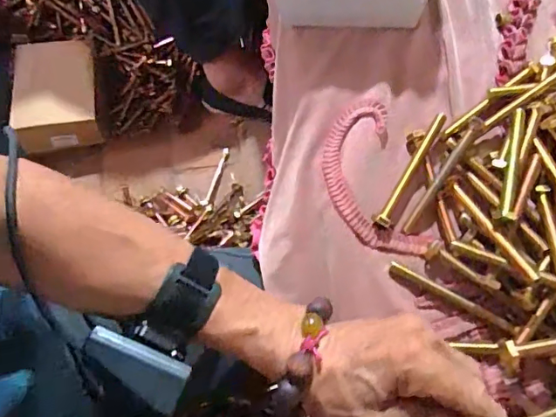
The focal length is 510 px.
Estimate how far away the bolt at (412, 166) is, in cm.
40.7
